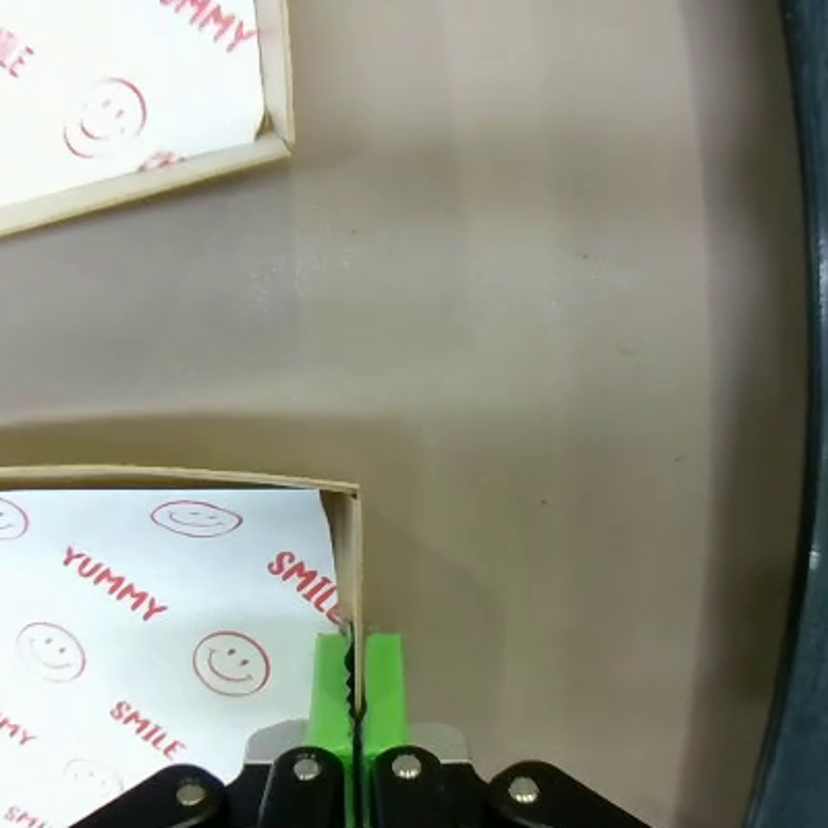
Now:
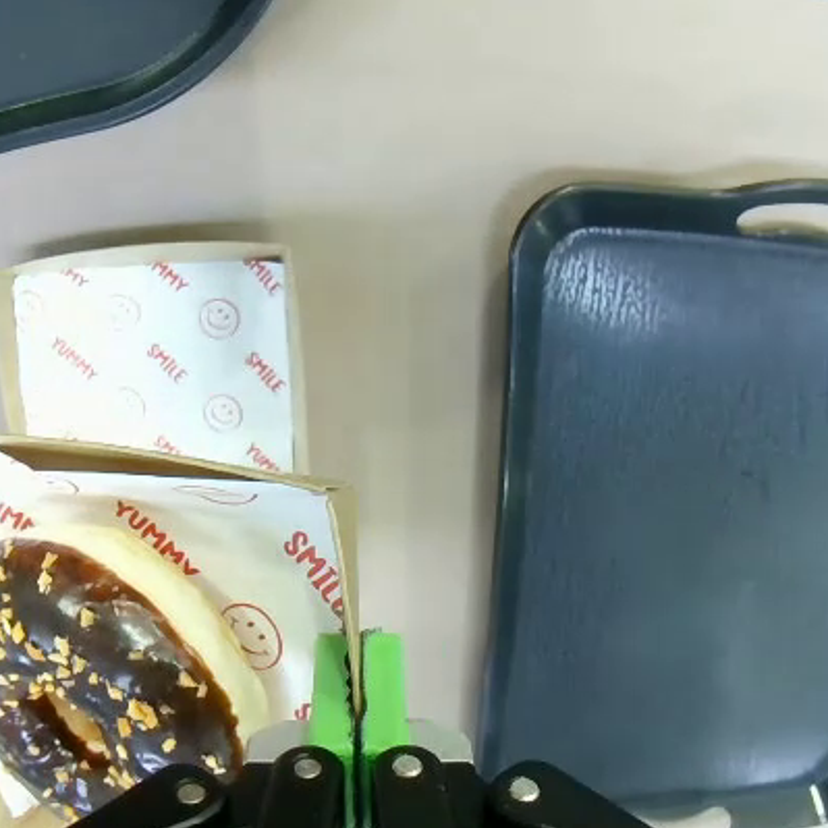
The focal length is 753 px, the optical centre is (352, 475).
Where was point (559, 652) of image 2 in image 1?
out of view
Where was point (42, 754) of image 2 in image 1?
out of view
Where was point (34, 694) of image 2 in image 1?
out of view
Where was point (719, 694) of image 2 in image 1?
out of view
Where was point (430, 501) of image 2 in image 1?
[596, 64]
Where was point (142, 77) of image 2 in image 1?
out of view
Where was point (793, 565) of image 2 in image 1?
out of view
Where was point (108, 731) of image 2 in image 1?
out of view
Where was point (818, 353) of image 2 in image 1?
out of view
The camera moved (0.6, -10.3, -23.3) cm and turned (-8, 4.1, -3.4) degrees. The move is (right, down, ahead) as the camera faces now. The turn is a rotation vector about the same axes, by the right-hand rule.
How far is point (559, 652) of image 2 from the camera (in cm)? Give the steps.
Same point in image 1: out of view, so can't triangulate
Estimated depth: about 37.6 cm
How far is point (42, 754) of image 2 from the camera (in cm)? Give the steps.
Same point in image 1: out of view, so can't triangulate
Estimated depth: about 15.2 cm
